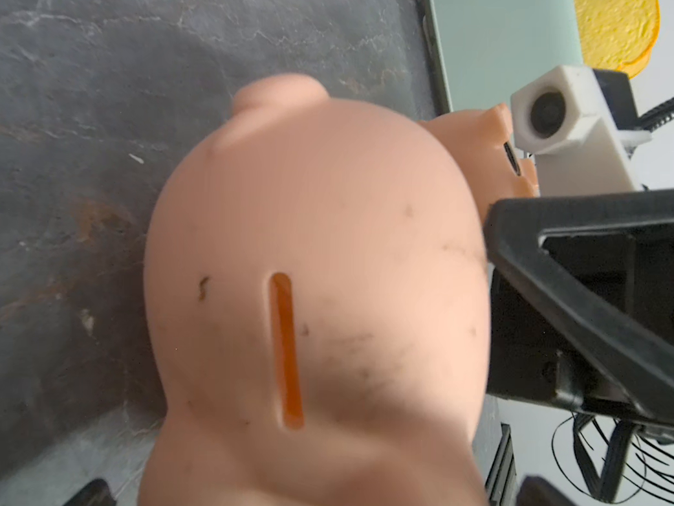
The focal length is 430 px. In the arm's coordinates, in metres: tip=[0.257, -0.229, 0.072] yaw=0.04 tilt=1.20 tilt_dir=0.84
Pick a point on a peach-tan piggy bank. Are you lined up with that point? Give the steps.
Peach-tan piggy bank: at (320, 310)
Spot straight below the gripper: (314, 478)
Gap right in the picture: about -0.013 m
Gap up in the picture: about 0.033 m
Picture right, in the arm's axes = (cos(yaw), sin(yaw)) = (cos(0.04), sin(0.04)) = (0.999, 0.040)
Picture up, in the arm's axes = (-sin(yaw), cos(yaw)) = (-0.040, 0.999)
Move = gap right * picture right + gap up * picture up = -0.013 * (0.999, 0.040) + 0.033 * (-0.040, 0.999) = (-0.014, 0.032) m
Goal = tip + move = (0.257, -0.229) + (-0.014, 0.032) = (0.243, -0.197) m
Length of the move = sqrt((-0.014)^2 + 0.032^2) = 0.035 m
Lined up (within 0.02 m)? 0.035 >= 0.02, so no
